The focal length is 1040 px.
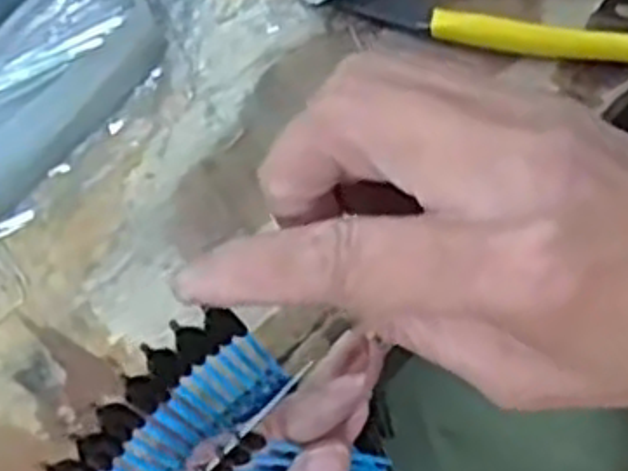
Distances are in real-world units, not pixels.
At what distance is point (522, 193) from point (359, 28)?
9.31 inches

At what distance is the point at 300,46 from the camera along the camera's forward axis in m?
0.442

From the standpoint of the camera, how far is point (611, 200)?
0.222 metres

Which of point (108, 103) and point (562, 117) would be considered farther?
point (108, 103)

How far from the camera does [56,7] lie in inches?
17.48

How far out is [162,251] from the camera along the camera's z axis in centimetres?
41.3

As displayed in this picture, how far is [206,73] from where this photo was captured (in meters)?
0.442

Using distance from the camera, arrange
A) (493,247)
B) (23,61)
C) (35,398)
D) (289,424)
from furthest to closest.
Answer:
(23,61)
(35,398)
(289,424)
(493,247)

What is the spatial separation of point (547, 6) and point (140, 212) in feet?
0.615

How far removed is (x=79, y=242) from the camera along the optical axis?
0.420 meters

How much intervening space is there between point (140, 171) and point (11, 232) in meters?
0.054

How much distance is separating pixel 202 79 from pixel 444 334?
232mm

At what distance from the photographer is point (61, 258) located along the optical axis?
0.418 metres

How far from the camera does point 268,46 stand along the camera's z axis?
443 mm

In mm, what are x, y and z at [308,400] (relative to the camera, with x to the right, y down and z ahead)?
(-1, 43, 277)

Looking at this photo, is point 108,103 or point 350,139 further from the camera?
point 108,103

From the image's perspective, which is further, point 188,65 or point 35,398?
point 188,65

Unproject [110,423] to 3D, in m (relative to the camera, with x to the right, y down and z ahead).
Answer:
(-0.048, 0.045, 0.255)

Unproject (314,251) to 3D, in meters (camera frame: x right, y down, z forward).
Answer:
(0.000, 0.003, 0.225)

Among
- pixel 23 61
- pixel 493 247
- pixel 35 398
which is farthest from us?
pixel 23 61

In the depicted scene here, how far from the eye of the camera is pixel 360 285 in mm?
222

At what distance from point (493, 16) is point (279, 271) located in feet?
0.764

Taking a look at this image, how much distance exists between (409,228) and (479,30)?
0.719 ft
